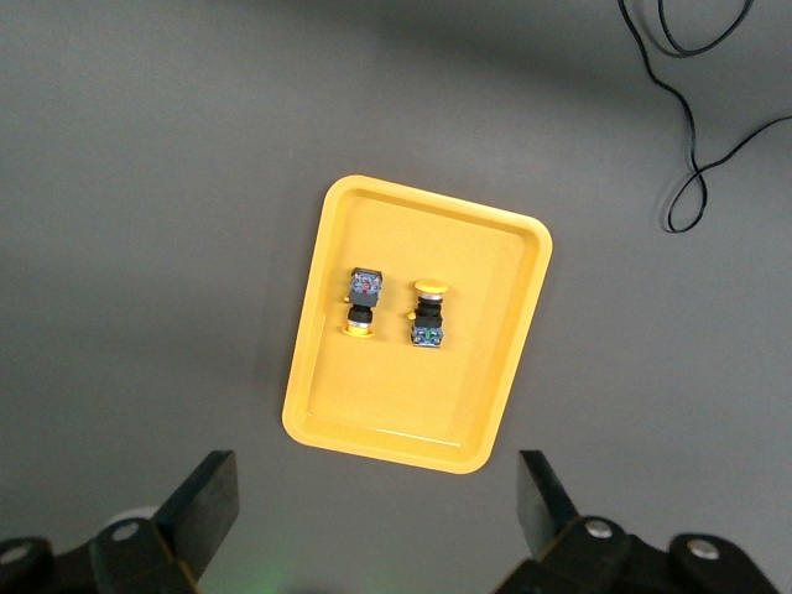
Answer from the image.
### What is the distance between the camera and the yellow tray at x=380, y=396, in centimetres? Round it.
Looks like 61 cm.

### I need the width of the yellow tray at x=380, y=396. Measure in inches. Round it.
I'd estimate 10 in.

